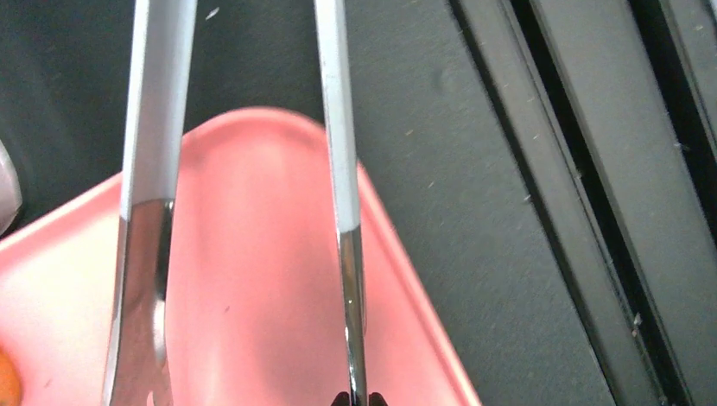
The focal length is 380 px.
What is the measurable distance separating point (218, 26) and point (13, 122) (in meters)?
0.081

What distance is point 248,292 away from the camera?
128 mm

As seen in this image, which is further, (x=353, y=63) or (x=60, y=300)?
(x=60, y=300)

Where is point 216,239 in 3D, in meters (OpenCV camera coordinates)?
(-0.047, 0.012, 0.125)

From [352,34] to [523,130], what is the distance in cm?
5.7

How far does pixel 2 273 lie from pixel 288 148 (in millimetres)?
116

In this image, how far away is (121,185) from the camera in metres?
0.115

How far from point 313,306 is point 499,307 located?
2.40 inches

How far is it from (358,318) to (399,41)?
8.7 cm

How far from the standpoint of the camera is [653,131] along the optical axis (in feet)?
0.341

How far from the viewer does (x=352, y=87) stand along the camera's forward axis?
0.113 m

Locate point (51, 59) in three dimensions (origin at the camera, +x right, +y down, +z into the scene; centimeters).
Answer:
(-10.1, -4.7, 12.3)

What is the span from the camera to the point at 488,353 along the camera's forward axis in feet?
0.404

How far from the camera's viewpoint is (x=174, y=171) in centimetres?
11.6

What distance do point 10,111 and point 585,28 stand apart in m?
0.183

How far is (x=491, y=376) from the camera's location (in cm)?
12.5

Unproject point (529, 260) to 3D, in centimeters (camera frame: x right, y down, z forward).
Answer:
(5.3, 1.8, 11.6)

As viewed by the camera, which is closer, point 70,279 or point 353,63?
point 353,63

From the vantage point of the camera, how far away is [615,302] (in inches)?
4.52

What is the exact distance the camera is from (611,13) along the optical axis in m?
0.100

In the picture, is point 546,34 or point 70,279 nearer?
point 546,34
